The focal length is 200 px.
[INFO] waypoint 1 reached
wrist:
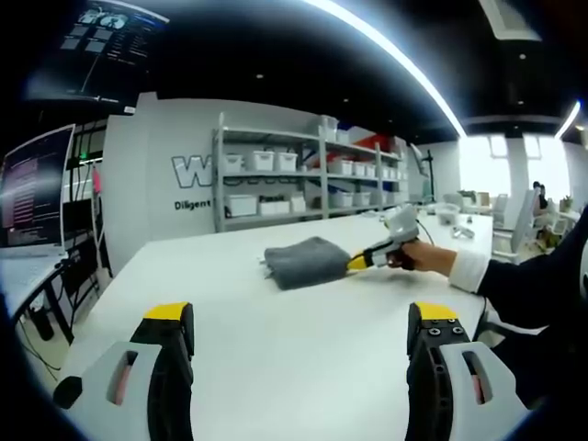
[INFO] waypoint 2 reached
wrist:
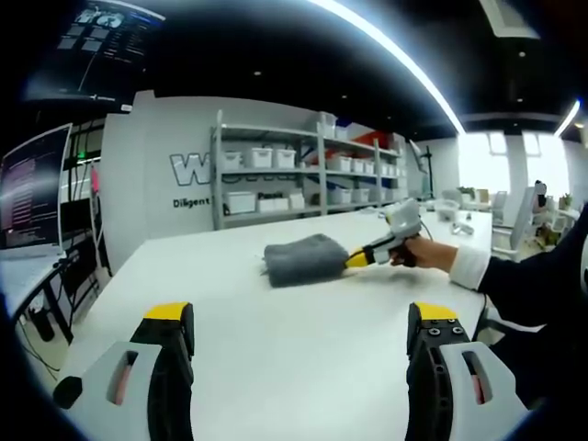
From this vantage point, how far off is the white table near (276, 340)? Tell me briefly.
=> 0.23 m, roughly.
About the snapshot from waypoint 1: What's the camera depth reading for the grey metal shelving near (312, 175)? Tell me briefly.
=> About 2.70 m.
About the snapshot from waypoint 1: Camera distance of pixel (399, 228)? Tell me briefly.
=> Looks like 0.38 m.
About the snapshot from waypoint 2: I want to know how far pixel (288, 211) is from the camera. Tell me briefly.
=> 2.68 m.
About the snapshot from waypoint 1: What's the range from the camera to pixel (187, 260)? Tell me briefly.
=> Estimated at 0.59 m.
